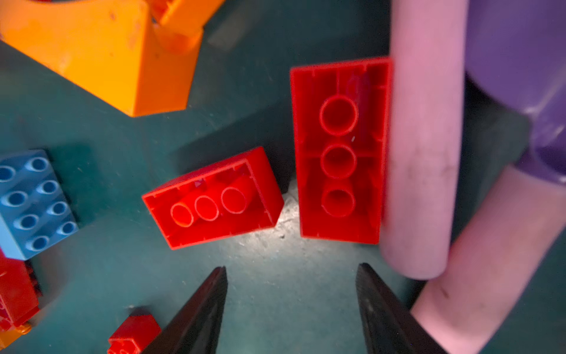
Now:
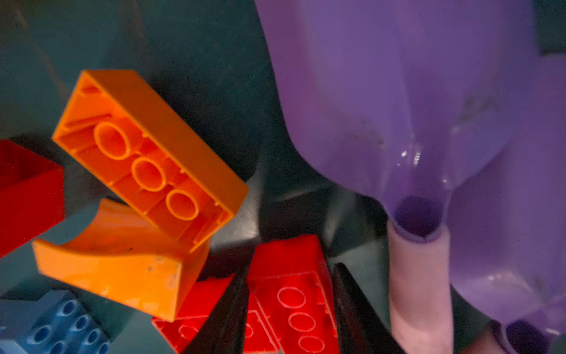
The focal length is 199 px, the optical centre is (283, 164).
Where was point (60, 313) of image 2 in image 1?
[29, 166]
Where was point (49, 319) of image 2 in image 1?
[17, 165]
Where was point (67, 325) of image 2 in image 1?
[34, 183]
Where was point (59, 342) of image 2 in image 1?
[21, 193]
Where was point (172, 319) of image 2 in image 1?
[130, 120]
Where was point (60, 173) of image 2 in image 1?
out of view
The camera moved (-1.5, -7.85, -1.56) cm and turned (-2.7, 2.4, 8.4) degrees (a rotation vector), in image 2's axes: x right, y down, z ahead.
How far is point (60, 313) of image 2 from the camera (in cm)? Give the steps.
In image 1: (29, 166)
Lens distortion: small, but non-square pixels can throw off triangulation
Depth ≈ 13.8 cm
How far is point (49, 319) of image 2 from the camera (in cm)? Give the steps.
In image 1: (17, 165)
Lens distortion: small, but non-square pixels can throw off triangulation
Depth ≈ 13.6 cm
